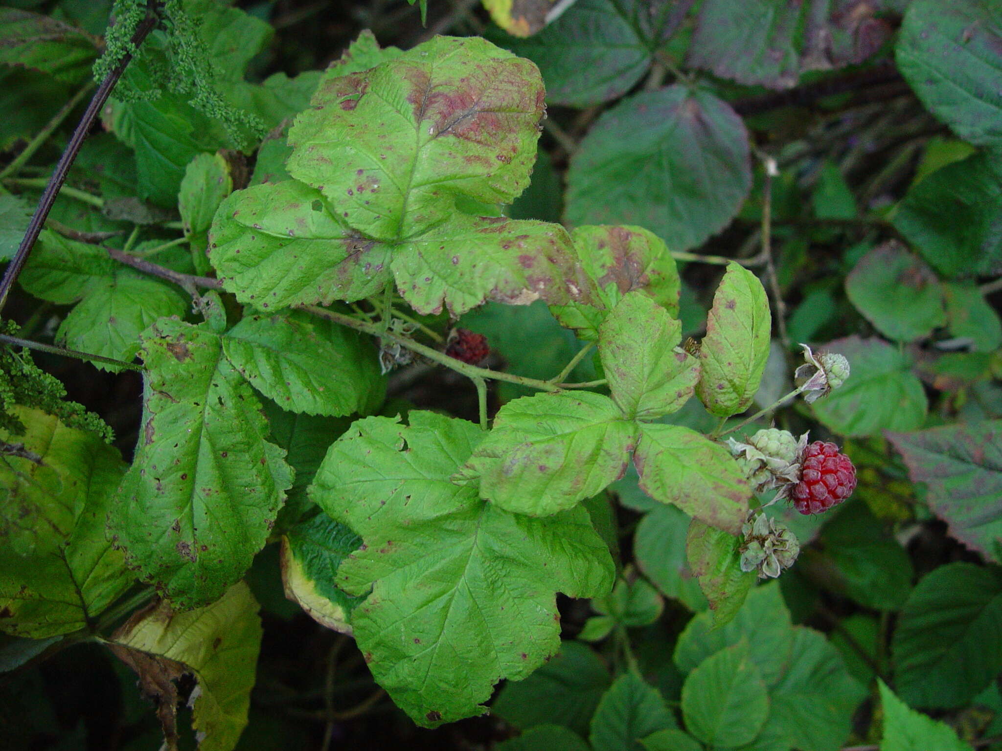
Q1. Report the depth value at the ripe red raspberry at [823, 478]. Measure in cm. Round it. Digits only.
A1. 18

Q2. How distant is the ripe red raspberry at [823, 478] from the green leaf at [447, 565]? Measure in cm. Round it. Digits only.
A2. 8

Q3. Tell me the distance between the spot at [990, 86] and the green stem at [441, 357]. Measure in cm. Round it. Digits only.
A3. 21

